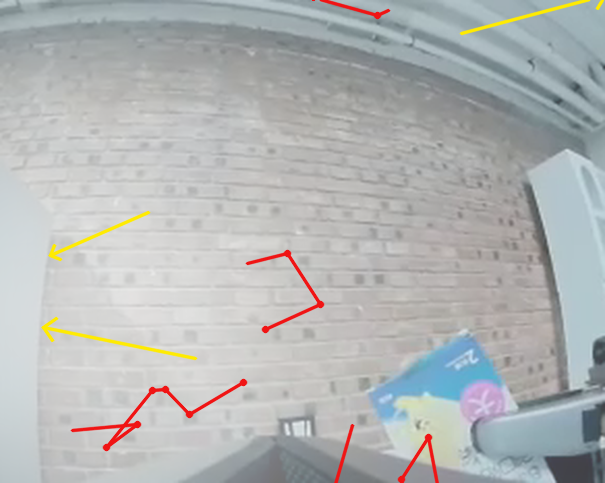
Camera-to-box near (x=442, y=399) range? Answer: 190 millimeters.
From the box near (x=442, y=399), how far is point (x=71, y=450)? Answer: 965 millimeters.
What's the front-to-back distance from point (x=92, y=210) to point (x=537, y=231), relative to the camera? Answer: 635 millimeters.
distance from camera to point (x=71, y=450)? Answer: 605 millimeters.
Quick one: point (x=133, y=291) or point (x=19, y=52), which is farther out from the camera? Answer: Point (x=19, y=52).
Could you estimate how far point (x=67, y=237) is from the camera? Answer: 805 millimeters.
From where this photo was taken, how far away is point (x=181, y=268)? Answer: 886 millimeters.
